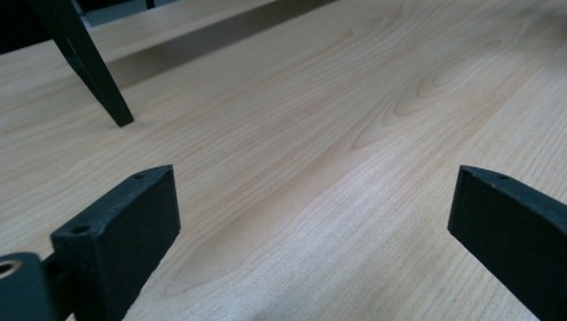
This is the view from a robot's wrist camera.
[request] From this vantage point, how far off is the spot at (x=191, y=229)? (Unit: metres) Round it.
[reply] 0.12 metres
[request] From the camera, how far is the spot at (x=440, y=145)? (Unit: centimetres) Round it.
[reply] 14 centimetres
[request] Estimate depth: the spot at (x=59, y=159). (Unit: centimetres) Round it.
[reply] 16 centimetres
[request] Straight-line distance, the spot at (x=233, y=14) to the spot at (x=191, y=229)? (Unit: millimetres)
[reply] 289 millimetres
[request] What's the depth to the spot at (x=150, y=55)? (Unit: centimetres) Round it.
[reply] 27 centimetres
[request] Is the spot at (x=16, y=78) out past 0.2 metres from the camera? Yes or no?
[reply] Yes
